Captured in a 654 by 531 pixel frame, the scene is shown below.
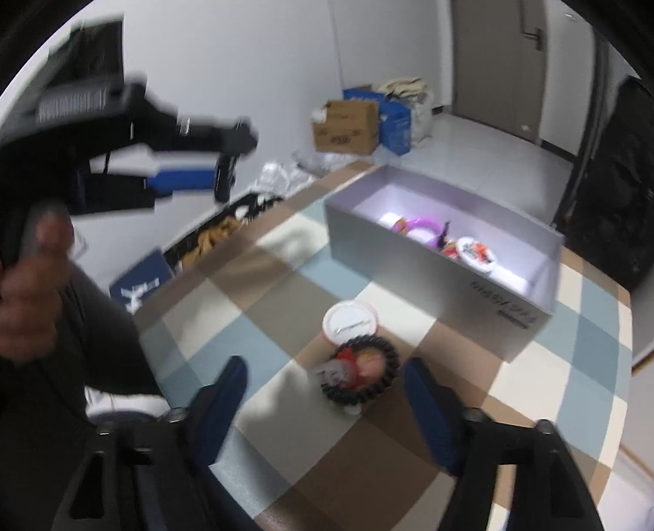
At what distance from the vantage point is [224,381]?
3.22 inches

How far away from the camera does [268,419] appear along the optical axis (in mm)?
150

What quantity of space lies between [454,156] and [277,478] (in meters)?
1.638

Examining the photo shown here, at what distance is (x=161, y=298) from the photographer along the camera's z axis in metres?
0.239

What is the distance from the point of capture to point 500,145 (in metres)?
1.512

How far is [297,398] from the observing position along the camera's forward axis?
160mm

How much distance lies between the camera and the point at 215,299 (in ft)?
0.753

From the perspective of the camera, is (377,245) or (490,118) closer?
(377,245)

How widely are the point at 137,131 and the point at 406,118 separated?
142.7 cm

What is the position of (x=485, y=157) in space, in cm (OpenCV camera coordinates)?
(97.5, -69.7, 135.0)

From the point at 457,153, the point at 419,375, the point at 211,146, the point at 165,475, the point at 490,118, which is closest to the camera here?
the point at 165,475

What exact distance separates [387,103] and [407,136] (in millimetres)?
239

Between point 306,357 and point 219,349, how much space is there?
0.072 m

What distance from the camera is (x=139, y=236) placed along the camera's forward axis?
31.90 inches

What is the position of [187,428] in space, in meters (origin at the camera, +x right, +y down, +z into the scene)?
(-0.039, 0.045, 0.057)

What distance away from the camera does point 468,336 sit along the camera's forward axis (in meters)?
0.173

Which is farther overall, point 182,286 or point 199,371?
point 182,286

